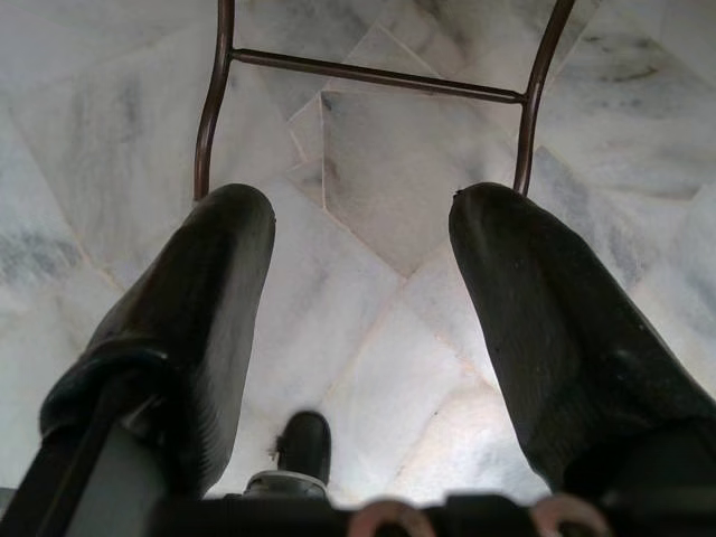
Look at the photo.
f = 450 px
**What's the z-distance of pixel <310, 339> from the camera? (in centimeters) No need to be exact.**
Roughly 66 cm from the viewpoint.

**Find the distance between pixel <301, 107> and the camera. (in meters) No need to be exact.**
0.75 m from the camera.

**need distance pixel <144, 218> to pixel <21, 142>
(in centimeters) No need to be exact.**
Straight line: 25 cm.

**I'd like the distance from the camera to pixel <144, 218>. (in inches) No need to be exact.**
Maybe 27 in.

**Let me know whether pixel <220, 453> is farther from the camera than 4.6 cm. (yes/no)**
yes

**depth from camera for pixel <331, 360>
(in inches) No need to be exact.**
26 in, roughly.

